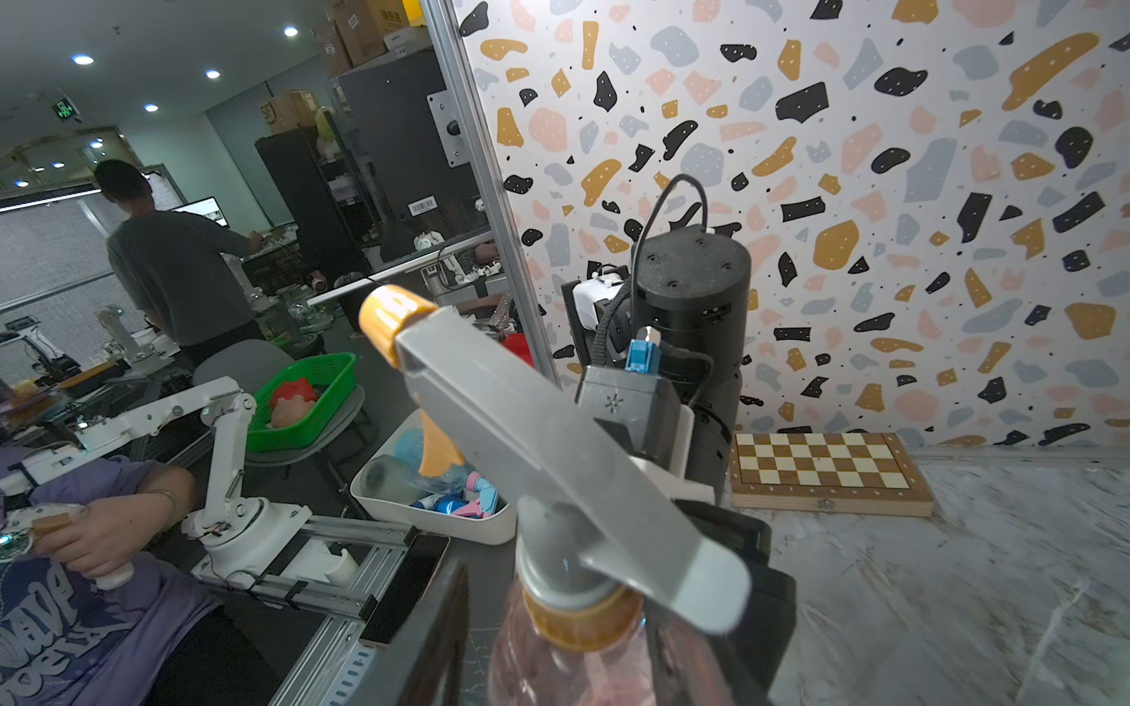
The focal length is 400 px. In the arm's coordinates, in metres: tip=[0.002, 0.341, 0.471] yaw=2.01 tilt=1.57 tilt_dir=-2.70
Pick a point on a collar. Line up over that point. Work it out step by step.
Collar: pixel (581, 618)
Going straight down, the gripper lands at: (559, 576)
Gap right in the picture: about 0.006 m
Gap up in the picture: about -0.011 m
Picture right, in the arm's axes = (cos(yaw), sin(yaw)) = (cos(2.01), sin(2.01)) = (-0.425, 0.905)
Picture up, in the arm's axes = (-sin(yaw), cos(yaw)) = (-0.905, -0.425)
Move = gap right * picture right + gap up * picture up = 0.006 * (-0.425, 0.905) + (-0.011) * (-0.905, -0.425) = (0.007, 0.010) m
Goal = tip + move = (0.002, 0.341) + (0.007, 0.010) = (0.009, 0.351) m
Length of the move = sqrt(0.007^2 + 0.010^2) = 0.012 m
Lined up already (within 0.02 m)? 0.012 < 0.02, so yes
